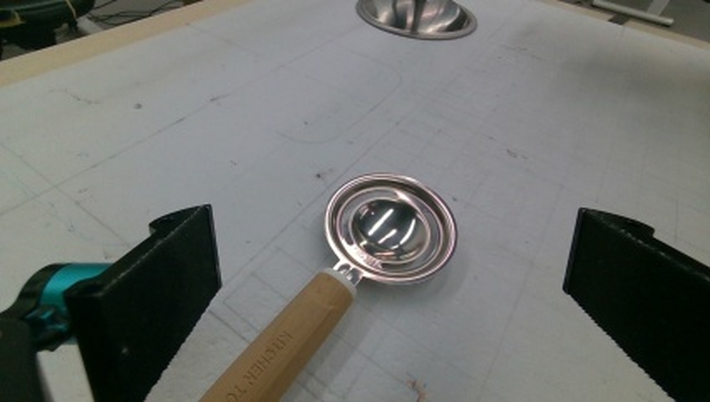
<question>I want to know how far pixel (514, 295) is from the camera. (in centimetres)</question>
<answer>19</answer>
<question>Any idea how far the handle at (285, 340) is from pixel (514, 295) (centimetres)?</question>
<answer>12</answer>
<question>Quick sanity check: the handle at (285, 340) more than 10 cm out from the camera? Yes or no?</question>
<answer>Yes.</answer>
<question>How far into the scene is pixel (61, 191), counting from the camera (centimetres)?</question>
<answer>21</answer>
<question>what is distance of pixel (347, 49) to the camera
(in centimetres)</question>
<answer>37</answer>
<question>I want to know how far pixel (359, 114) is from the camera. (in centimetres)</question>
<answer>29</answer>
